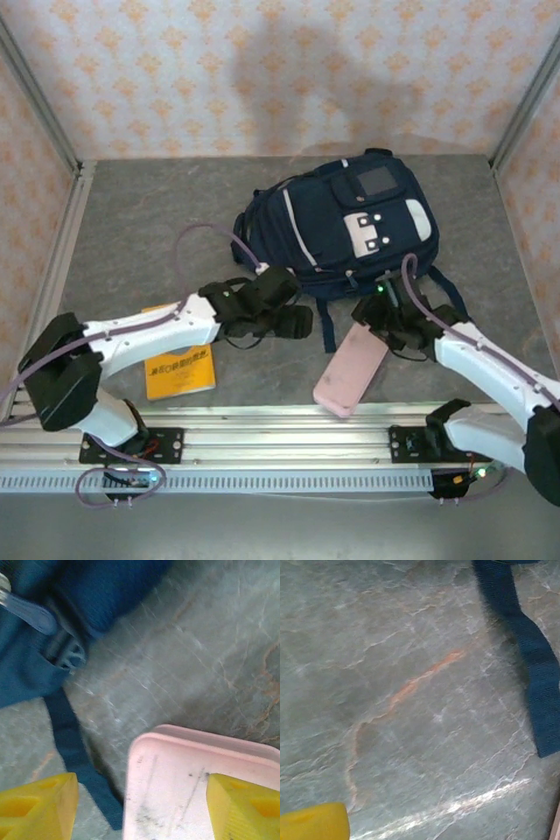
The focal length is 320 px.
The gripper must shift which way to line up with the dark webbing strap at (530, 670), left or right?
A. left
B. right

B

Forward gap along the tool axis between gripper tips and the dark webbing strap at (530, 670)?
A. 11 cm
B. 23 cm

A

